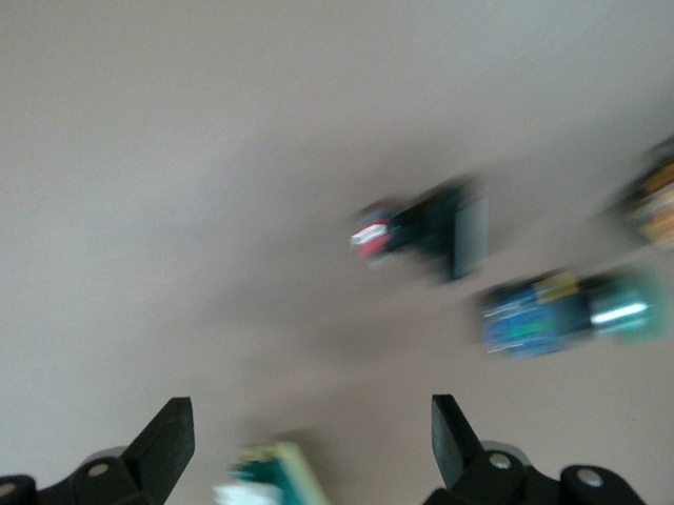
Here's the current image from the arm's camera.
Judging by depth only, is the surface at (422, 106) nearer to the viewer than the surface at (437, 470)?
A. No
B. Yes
B.
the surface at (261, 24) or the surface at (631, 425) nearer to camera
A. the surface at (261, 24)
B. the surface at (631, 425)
A.
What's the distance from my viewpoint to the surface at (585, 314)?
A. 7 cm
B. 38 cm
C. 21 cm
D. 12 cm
C.
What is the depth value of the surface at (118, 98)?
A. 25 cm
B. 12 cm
A.
